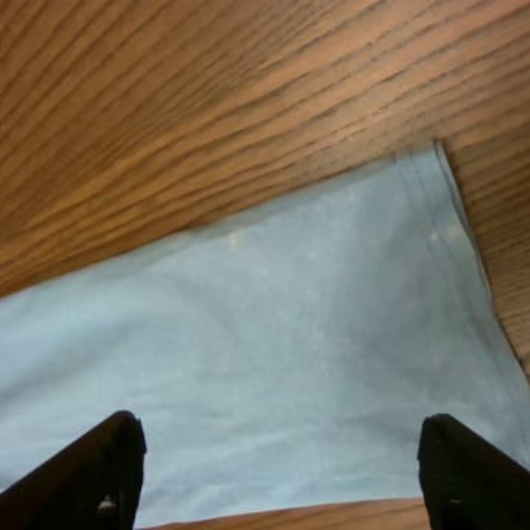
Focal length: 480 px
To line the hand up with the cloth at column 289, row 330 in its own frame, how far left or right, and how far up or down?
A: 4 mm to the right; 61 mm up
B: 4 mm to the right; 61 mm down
B

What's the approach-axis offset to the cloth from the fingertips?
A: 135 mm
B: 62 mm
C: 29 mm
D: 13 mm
A

